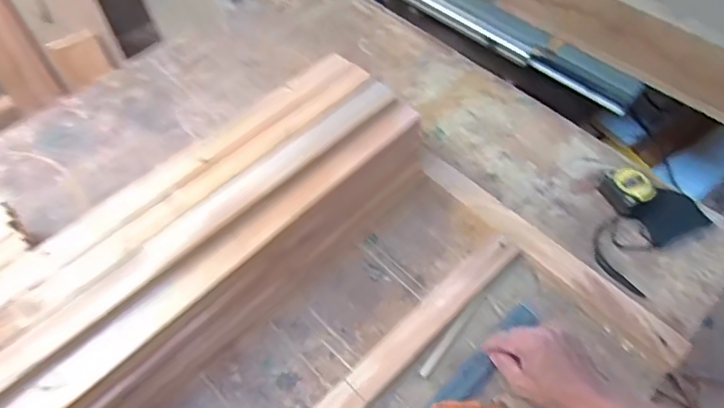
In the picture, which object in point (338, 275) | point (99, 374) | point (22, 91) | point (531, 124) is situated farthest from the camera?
point (22, 91)

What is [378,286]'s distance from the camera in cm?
72.3

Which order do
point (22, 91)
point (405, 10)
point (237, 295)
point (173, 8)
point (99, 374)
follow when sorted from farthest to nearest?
point (173, 8) > point (22, 91) > point (405, 10) > point (237, 295) > point (99, 374)

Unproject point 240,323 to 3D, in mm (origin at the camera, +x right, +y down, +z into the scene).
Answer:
(-153, 152, 657)

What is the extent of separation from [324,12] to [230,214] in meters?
0.59

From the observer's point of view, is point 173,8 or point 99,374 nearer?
point 99,374

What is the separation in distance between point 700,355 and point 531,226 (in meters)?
1.20

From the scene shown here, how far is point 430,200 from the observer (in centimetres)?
78.7

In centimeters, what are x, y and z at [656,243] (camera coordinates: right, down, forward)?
(42.7, 5.7, 75.4)

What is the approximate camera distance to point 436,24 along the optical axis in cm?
114.3

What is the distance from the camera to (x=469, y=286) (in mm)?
709

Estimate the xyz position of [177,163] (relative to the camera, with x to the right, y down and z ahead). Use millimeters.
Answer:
(-233, -51, 657)

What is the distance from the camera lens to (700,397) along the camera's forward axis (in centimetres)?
150.2

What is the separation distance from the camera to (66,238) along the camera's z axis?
1.947 feet

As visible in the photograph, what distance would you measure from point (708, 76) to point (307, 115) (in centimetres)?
66.7

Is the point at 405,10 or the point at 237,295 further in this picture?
the point at 405,10

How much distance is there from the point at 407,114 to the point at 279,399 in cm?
41.2

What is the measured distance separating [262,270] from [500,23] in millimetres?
701

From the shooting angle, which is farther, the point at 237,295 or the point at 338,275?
the point at 338,275

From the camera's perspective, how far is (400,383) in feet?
2.11

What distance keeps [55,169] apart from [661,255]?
942 millimetres

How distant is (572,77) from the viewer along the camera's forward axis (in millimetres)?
967

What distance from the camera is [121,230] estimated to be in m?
0.60
